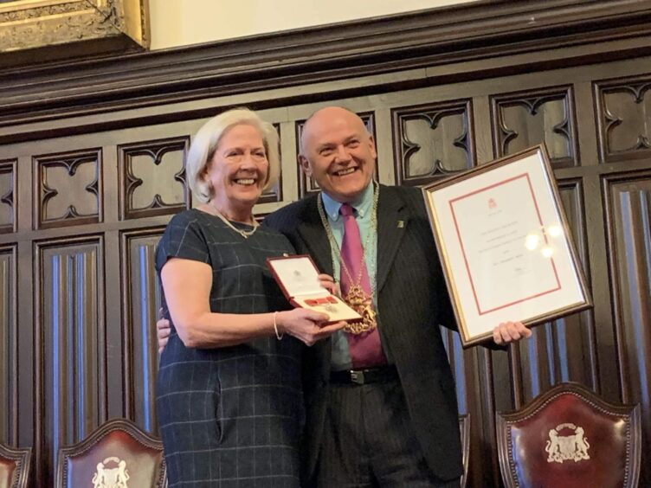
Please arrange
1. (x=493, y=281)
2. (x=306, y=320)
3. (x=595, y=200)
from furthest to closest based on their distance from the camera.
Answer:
1. (x=595, y=200)
2. (x=493, y=281)
3. (x=306, y=320)

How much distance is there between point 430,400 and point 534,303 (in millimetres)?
385

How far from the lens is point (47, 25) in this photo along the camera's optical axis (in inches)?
158

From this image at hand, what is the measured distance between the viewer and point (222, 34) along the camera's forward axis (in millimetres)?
4020

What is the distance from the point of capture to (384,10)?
152 inches

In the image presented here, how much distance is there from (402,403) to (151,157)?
7.56 feet

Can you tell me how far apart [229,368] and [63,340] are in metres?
2.22

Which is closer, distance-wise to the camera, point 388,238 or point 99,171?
point 388,238

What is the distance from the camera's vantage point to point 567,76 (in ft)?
12.3

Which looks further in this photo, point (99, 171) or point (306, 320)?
point (99, 171)

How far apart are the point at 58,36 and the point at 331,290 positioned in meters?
2.41

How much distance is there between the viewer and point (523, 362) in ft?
12.0

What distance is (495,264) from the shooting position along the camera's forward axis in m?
2.40

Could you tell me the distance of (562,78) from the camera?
12.3ft

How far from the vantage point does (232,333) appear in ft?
6.82

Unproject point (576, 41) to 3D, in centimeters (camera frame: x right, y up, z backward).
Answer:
(107, 87, -366)

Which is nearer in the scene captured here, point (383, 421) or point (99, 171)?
point (383, 421)

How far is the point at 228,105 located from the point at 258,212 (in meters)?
0.54

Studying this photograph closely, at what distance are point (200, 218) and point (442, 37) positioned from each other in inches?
73.6

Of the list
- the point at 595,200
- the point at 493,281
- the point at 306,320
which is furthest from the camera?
the point at 595,200

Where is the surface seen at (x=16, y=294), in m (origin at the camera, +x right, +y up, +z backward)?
(-1.52, -0.25, -4.20)

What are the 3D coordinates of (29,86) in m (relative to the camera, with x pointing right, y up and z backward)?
(-1.45, 0.77, -4.18)

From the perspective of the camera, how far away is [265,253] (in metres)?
2.31
